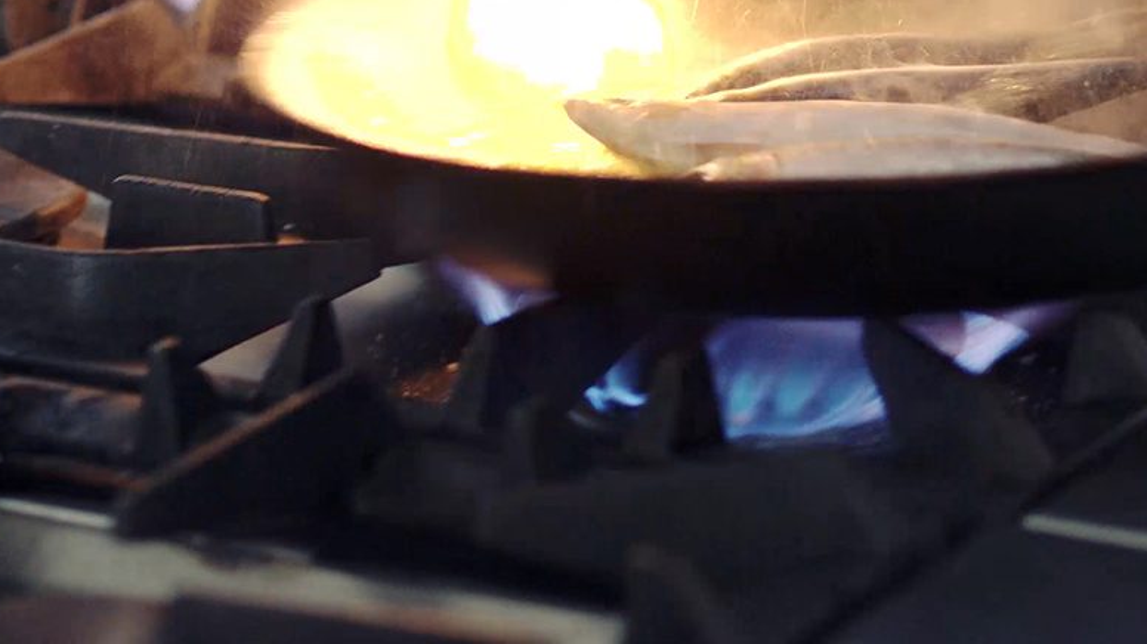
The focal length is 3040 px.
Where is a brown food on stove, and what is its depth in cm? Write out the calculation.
Location: (803, 126)
Endpoints: (572, 117), (1140, 148)
Size in the image = sqrt((1140 - 572)^2 + (148 - 117)^2) = 569 px
Actual size ≈ 11.5 cm
Depth = focal length * actual size / size in the image = 3040 * 11.5 / 569 = 61.4 cm
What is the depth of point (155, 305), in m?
0.582
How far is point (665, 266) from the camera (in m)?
0.544
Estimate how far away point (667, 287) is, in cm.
54.7
